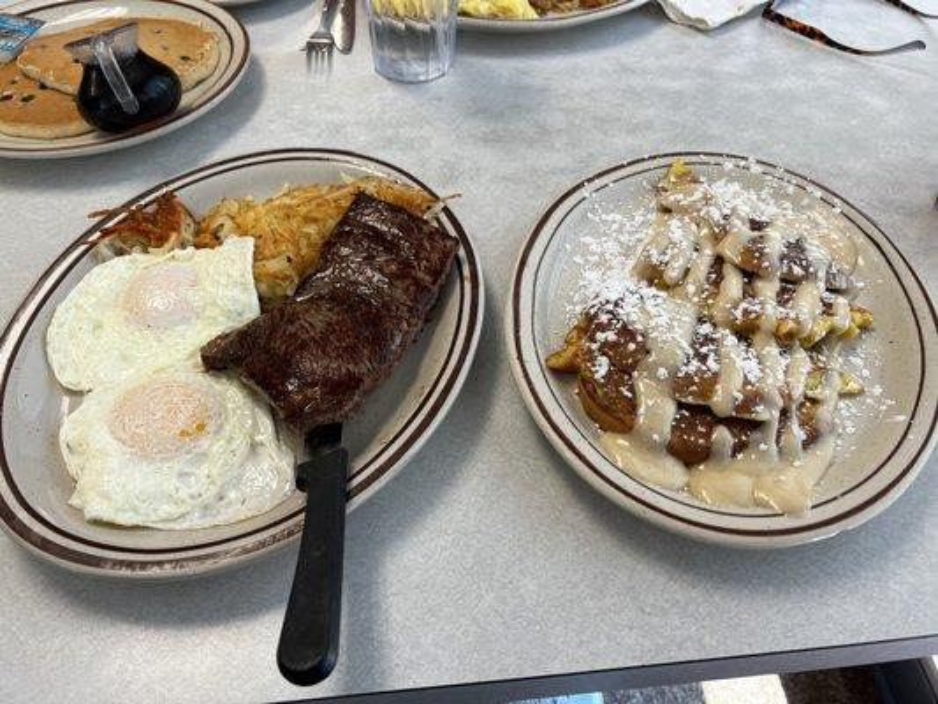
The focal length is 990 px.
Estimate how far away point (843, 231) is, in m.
0.655
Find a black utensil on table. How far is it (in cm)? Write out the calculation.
Position in the image: (315, 564)
Edge pixels: (305, 683), (333, 423)
Span in the image = sqrt((333 - 305)**2 + (683 - 423)**2) = 262 px
Physical span ~ 12.2 cm
Depth = focal length * physical span / span in the image = 990 * 12.2 / 262 = 46.1 cm
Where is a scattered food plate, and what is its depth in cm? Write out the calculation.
Position in the image: (725, 347)
Edge pixels: (528, 242), (926, 456)
Span in the image = sqrt((926 - 528)**2 + (456 - 242)**2) = 452 px
Physical span ~ 26.8 cm
Depth = focal length * physical span / span in the image = 990 * 26.8 / 452 = 58.7 cm
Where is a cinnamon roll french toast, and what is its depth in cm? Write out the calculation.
Position in the image: (722, 349)
Edge pixels: (704, 500), (740, 198)
Span in the image = sqrt((740 - 704)**2 + (500 - 198)**2) = 304 px
Physical span ~ 17.8 cm
Depth = focal length * physical span / span in the image = 990 * 17.8 / 304 = 58.0 cm
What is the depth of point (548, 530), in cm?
55.1
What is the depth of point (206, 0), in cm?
87.0
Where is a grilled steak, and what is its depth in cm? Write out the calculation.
Position in the image: (342, 315)
Edge pixels: (266, 395), (432, 224)
Span in the image = sqrt((432 - 266)**2 + (395 - 224)**2) = 238 px
Physical span ~ 13.6 cm
Depth = focal length * physical span / span in the image = 990 * 13.6 / 238 = 56.6 cm
